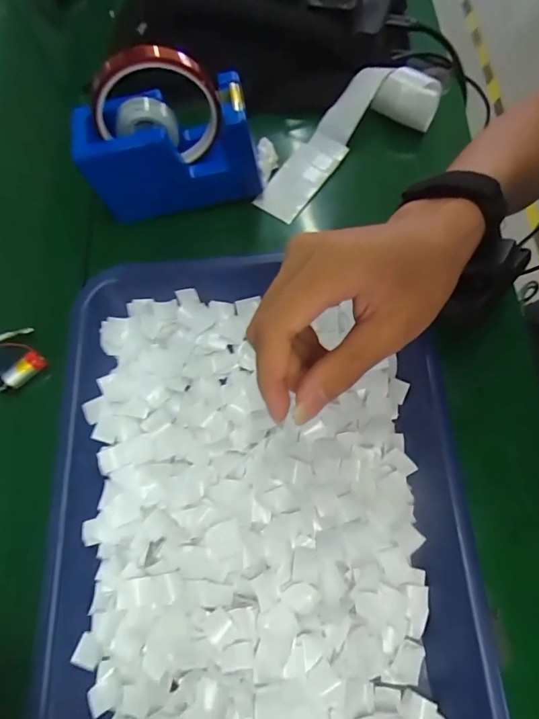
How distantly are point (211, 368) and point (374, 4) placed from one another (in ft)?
1.167

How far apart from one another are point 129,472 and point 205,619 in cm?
10.2

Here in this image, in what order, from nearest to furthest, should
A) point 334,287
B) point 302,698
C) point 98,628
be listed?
point 334,287, point 302,698, point 98,628

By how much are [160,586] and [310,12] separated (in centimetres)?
47.4

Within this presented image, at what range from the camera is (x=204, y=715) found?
23.6cm

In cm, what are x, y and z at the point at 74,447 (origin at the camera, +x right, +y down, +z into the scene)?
(-12.7, 5.7, 27.1)

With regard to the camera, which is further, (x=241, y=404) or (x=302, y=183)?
(x=302, y=183)

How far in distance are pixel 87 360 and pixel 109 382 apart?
0.070ft

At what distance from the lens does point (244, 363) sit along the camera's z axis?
311 millimetres

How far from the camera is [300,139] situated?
1.590 feet

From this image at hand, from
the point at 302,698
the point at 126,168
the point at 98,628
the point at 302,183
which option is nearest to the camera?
the point at 302,698

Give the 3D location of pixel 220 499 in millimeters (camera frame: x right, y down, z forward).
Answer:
(-31, 91, 269)

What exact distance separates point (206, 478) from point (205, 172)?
23.2 cm

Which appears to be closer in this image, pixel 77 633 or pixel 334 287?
pixel 334 287

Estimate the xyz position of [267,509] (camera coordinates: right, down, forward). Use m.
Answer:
(-0.001, 0.095, 0.263)

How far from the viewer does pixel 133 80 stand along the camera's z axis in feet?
0.914

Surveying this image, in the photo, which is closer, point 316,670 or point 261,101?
point 316,670

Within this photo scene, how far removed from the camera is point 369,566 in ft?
0.828

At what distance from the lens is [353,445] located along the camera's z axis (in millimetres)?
278

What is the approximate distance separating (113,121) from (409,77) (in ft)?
0.809

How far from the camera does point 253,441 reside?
0.287 metres

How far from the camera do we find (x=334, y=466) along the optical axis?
0.897 feet

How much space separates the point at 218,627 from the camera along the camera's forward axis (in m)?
0.242
